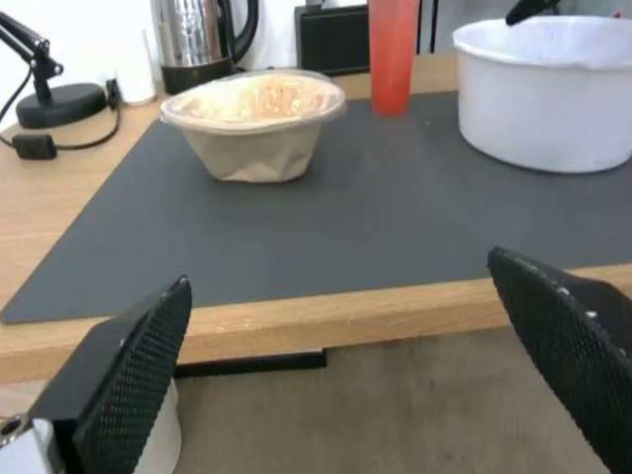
Work out how far the point at (x=321, y=112) is from the camera's viewpoint. (in m) No need to be exact.
0.35 meters

Depth to the point at (x=425, y=88), please. (in m) No need to be exact.
0.65 meters

Which is nearer in depth, the point at (x=258, y=27) or the point at (x=615, y=402)?
The point at (x=615, y=402)

distance camera the point at (x=212, y=388)
(in m) No need to be exact.
1.20 meters

What's the camera depth reading for the point at (x=51, y=328), in m? No need to be exact.
0.27 meters

